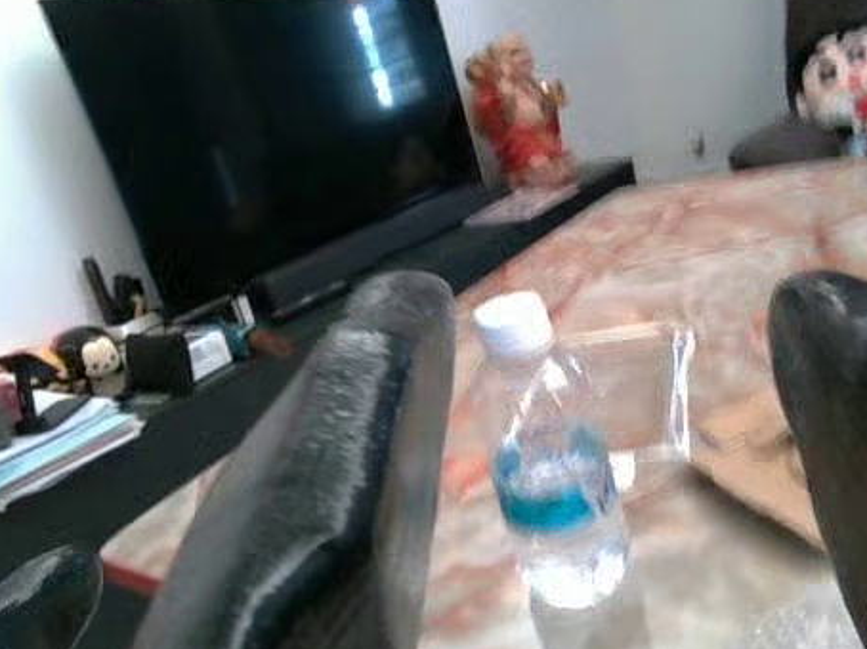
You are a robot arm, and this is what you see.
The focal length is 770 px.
Q1. How long does the bottle located at x=552, y=481 measure from end to end?
[A] 2 cm [B] 7 cm [C] 13 cm [D] 4 cm
A1. [C]

Q2. How far off is the ribbed white cap located at x=514, y=325 from whoever took this picture?
[A] 29 cm [B] 45 cm
A2. [A]

